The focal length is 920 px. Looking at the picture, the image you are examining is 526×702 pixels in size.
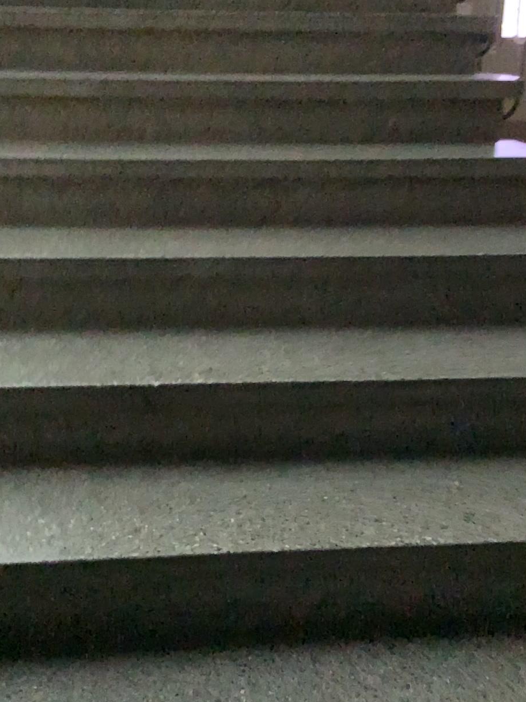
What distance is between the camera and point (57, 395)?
164cm

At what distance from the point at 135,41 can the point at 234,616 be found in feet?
5.92

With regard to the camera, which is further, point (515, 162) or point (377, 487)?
point (515, 162)

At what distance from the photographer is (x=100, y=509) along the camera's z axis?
4.99 feet

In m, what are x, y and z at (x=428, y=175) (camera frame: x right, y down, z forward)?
(0.39, -0.42, 2.19)

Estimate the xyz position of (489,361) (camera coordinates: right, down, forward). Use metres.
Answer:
(0.43, 0.02, 1.76)

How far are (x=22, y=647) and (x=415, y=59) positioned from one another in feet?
6.42

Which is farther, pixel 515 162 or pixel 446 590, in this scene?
pixel 515 162

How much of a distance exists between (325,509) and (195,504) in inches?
8.5

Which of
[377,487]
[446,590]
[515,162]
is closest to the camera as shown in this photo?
[446,590]

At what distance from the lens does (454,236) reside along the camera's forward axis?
214cm

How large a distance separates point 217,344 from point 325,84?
99cm

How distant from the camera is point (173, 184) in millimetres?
2141

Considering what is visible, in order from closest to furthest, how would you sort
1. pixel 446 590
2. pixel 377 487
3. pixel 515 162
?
pixel 446 590
pixel 377 487
pixel 515 162

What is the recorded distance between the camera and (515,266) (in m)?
1.95

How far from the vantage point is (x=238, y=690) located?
134 cm

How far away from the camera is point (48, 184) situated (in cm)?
212

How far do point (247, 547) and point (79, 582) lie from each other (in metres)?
0.26

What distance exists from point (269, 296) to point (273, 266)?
7 cm

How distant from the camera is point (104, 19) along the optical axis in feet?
9.04

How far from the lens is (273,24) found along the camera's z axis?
2783mm

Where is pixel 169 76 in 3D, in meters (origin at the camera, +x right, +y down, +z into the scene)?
(-0.25, -0.74, 2.47)
